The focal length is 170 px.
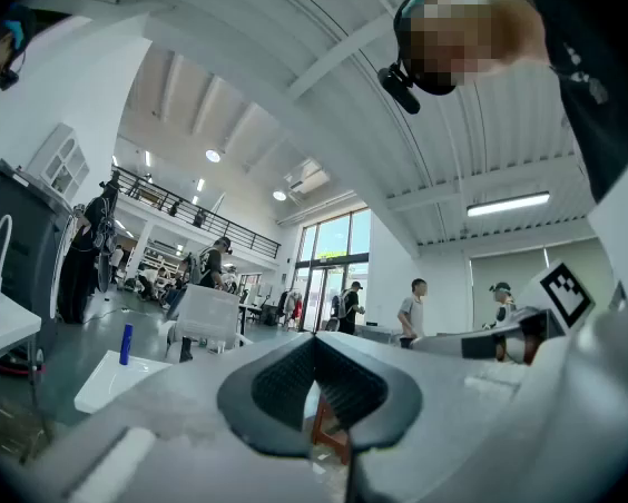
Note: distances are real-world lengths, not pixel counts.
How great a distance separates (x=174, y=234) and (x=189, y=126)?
4.148 meters

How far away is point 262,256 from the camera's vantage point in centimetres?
669.7

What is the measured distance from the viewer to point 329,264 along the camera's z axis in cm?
556.8

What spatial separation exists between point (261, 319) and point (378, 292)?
4.215 meters

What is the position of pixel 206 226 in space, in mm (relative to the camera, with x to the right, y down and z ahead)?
(-3951, -915, 5506)

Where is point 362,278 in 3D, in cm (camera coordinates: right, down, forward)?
(137.1, 77.6, 465.5)

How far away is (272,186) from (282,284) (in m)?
4.184

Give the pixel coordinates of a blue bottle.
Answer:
(125, 345)

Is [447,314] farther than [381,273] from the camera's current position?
No

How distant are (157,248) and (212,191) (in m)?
3.194

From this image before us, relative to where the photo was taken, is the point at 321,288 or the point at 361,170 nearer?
the point at 361,170

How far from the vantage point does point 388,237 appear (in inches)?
163.63

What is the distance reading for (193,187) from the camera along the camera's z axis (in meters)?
6.081

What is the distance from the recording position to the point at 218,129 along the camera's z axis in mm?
4791

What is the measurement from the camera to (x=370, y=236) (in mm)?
4538

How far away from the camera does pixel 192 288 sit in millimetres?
1130

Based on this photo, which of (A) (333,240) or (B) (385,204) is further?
(A) (333,240)

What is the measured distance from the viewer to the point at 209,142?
532.1 cm
